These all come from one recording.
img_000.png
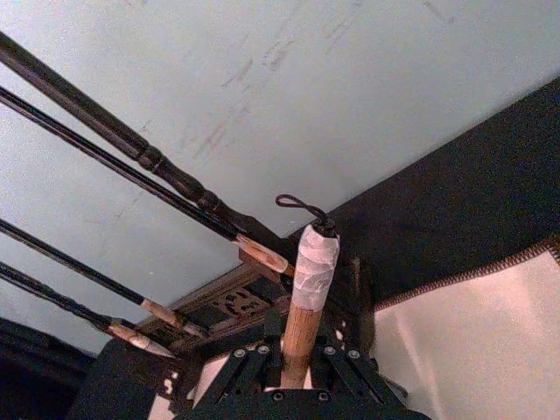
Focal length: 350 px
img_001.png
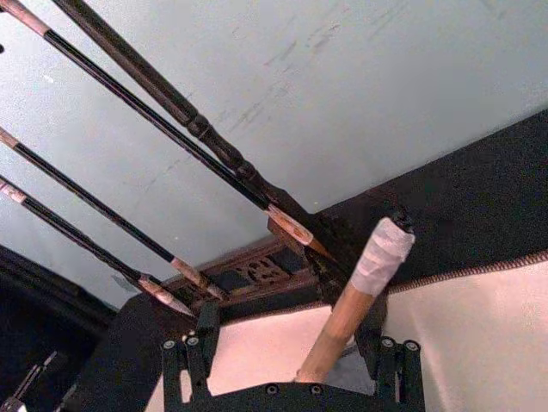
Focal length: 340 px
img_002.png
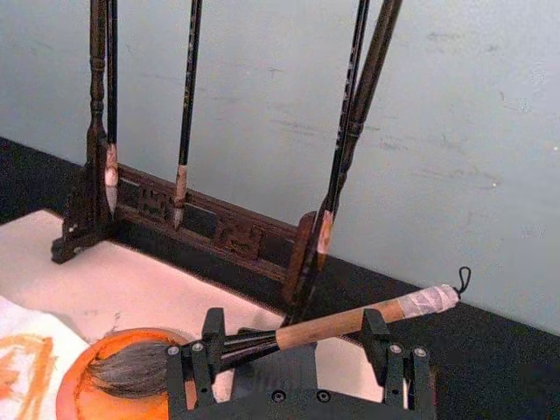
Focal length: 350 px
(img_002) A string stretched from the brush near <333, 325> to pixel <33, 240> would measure 14.2 inches.
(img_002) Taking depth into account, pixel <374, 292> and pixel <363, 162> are 6.3 inches apart.
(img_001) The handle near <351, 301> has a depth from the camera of 6.1 inches.
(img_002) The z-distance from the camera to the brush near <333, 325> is 8.5 inches.
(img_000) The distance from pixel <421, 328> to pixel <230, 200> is 10.8 inches.
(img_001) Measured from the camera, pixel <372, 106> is 13.2 inches away.
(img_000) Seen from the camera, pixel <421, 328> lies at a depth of 9.2 inches.
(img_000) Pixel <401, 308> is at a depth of 10.0 inches.
